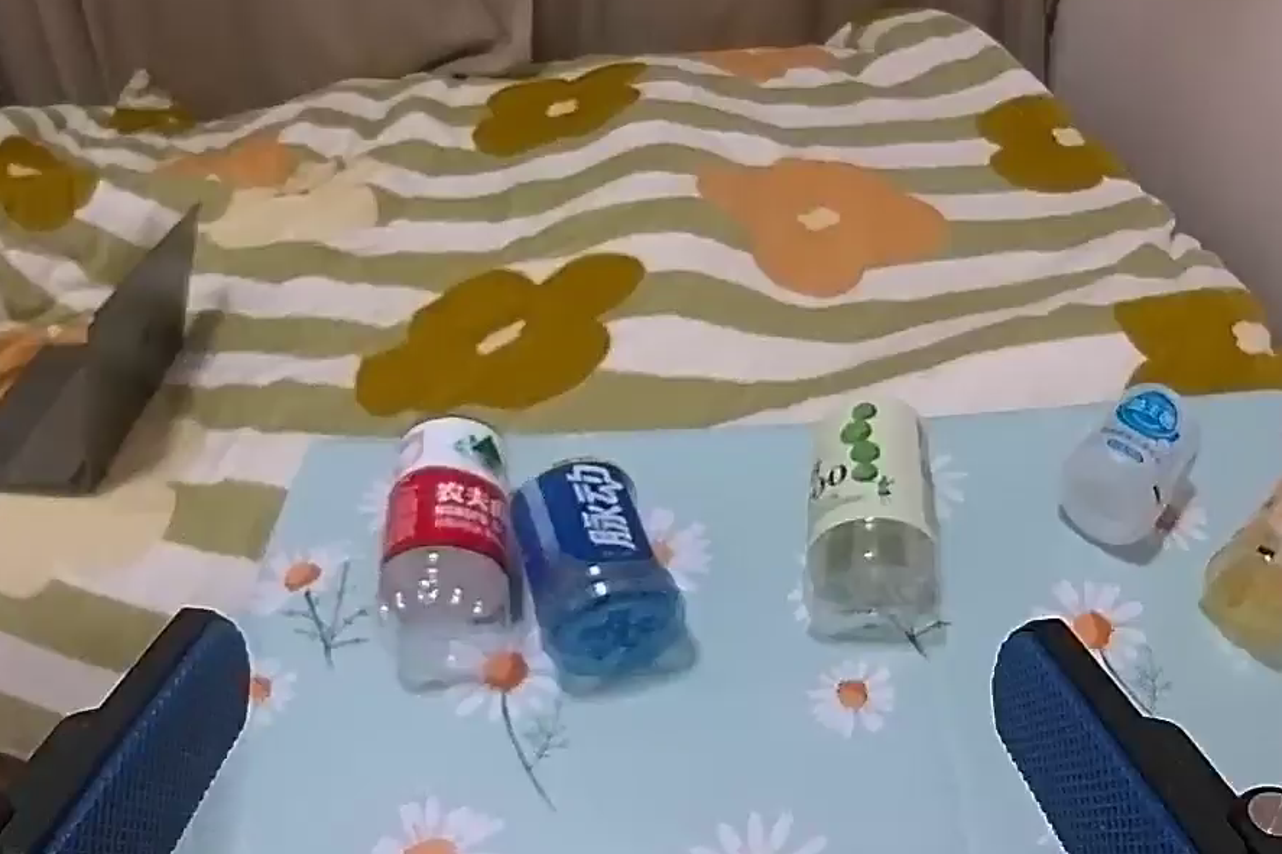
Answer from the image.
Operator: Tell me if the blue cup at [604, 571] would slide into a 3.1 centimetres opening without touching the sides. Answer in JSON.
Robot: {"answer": false}
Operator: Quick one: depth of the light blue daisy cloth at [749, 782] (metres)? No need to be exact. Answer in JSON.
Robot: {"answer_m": 0.35}
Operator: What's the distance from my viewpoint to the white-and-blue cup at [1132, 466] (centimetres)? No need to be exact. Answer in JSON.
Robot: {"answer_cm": 39}
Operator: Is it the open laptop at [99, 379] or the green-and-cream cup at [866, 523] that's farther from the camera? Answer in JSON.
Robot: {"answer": "open laptop"}
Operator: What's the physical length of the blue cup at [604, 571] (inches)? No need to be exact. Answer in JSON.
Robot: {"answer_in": 4}
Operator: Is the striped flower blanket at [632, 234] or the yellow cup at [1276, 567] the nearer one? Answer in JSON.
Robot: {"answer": "yellow cup"}
